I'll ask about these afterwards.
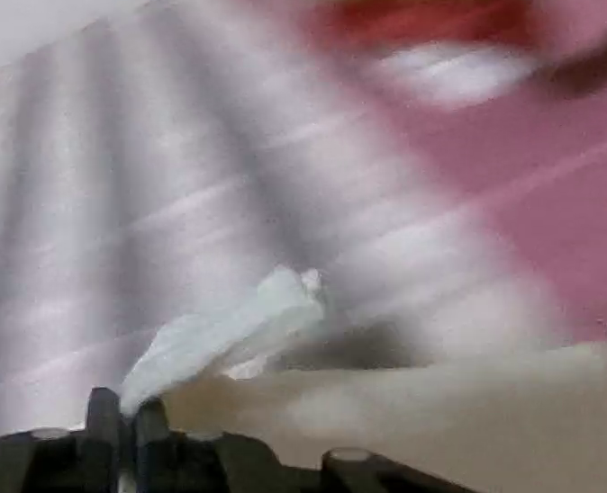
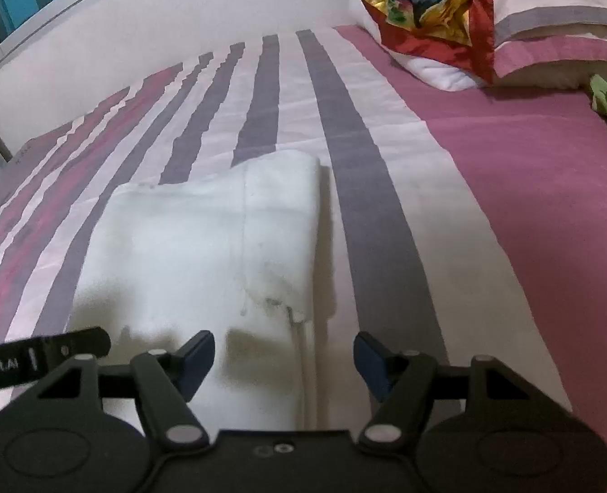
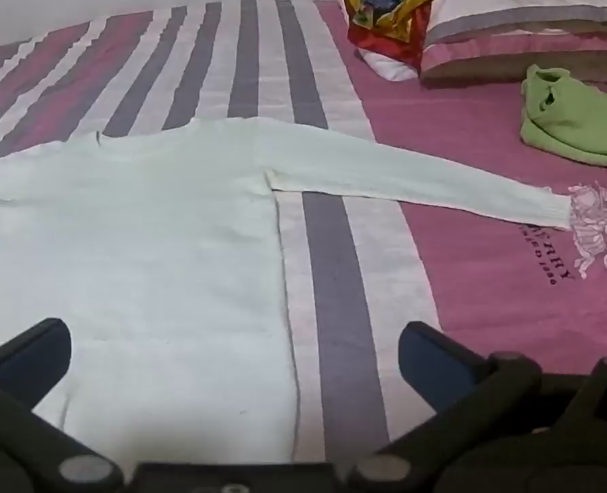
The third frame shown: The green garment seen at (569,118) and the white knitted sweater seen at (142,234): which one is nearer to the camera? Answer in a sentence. That's the white knitted sweater.
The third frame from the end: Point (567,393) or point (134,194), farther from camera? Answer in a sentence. I'd go with point (134,194).
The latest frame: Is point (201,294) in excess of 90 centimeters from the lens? No
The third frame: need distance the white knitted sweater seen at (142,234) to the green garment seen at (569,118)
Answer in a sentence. It comes to 60 centimeters.
